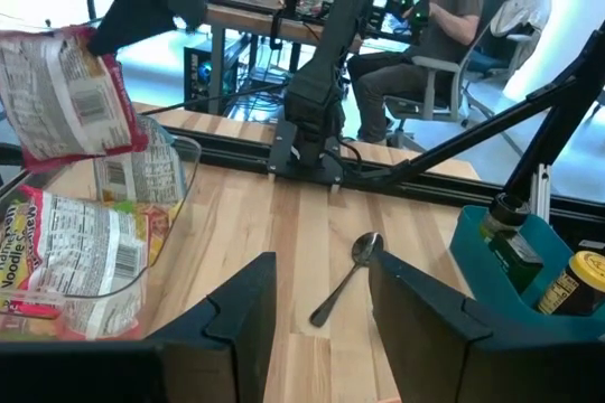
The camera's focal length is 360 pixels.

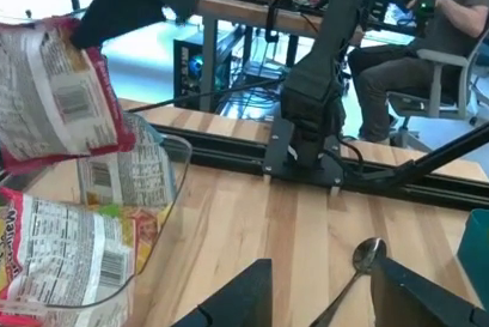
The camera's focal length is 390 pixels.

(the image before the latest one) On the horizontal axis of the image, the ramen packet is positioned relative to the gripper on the left.
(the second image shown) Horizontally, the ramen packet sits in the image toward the left.
